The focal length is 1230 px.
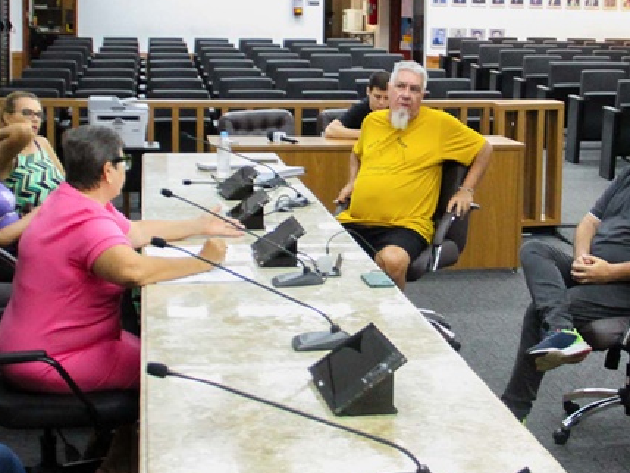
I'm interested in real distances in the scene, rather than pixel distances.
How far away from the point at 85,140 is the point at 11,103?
223cm

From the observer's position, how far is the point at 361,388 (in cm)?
238

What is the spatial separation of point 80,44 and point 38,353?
50.8 ft

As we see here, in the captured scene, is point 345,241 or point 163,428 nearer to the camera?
point 163,428

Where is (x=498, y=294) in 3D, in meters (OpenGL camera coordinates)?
(1.01, -0.32, -6.72)

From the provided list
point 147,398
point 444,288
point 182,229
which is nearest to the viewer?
point 147,398

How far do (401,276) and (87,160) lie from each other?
1959 mm

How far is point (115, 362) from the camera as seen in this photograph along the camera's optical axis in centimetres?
343

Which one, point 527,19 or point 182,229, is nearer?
point 182,229

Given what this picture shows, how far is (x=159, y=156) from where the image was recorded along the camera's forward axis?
246 inches

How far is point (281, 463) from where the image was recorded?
215 centimetres

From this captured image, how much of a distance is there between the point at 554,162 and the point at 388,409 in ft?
19.8

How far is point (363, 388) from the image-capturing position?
93.6 inches

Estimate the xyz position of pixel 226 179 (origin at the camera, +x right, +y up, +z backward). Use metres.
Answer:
(-0.37, 0.24, -5.13)

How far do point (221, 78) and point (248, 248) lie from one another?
8.04m

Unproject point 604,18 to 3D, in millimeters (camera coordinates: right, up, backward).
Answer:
(5497, 4146, -23087)

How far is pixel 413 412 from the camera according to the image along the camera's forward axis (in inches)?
95.0

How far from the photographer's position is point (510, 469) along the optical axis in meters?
2.12

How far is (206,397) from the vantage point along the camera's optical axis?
250cm

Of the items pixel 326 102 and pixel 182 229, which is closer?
pixel 182 229

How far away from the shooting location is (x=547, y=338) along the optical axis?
13.3 feet

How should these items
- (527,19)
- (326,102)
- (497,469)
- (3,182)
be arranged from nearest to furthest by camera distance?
(497,469)
(3,182)
(326,102)
(527,19)

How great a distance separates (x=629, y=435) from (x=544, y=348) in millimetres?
744
